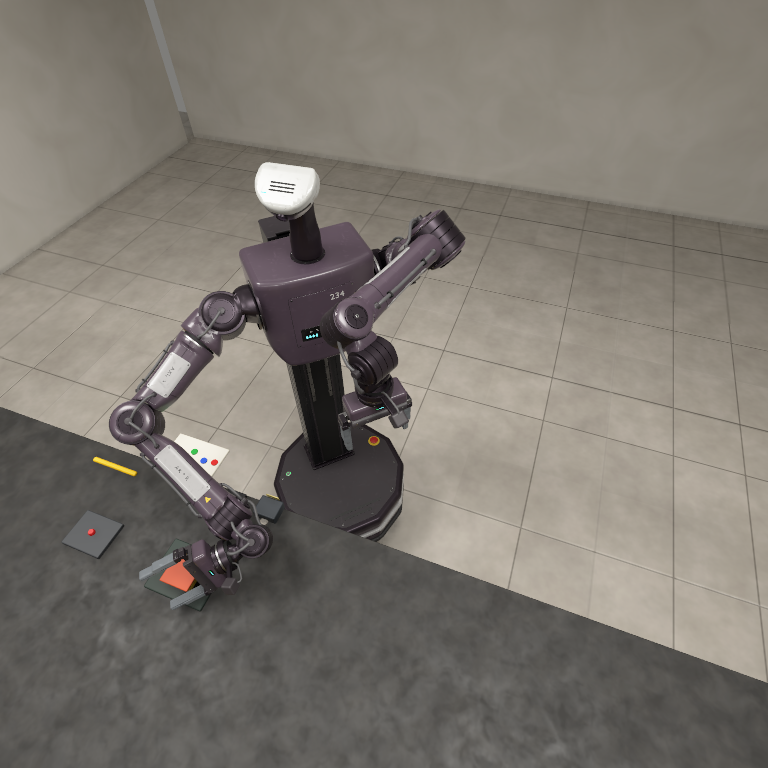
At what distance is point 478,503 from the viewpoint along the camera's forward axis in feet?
7.105

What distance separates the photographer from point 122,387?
264.0 cm

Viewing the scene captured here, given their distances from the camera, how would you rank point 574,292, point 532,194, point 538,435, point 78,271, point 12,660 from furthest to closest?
point 532,194 > point 78,271 > point 574,292 > point 538,435 > point 12,660

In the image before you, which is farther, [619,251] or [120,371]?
[619,251]

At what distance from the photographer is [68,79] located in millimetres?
3395

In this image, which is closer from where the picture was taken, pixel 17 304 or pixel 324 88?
pixel 17 304

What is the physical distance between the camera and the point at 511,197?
385.4 cm

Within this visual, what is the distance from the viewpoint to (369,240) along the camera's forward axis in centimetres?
350.2

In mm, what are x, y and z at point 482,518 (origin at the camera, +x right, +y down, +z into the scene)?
(422, 577, 2120)

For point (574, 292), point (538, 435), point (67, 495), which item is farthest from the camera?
point (574, 292)

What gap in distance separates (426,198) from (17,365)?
2.948 metres

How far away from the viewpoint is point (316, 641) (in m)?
1.031

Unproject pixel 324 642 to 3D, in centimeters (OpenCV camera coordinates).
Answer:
(-12.4, 53.9, 103.0)

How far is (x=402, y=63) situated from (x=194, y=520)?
3593mm

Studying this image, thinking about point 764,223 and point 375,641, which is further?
point 764,223

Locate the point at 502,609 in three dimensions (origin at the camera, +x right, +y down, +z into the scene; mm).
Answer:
(256, 486, 1066)

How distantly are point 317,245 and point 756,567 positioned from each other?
2.115 m

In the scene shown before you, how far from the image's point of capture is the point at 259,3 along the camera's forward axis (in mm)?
3620

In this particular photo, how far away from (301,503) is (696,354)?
7.509ft

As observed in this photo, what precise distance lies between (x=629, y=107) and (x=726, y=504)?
2.609 metres

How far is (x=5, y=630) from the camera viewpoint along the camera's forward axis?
1.056 meters

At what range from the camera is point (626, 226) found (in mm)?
3563

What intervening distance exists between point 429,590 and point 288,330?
67.6 cm
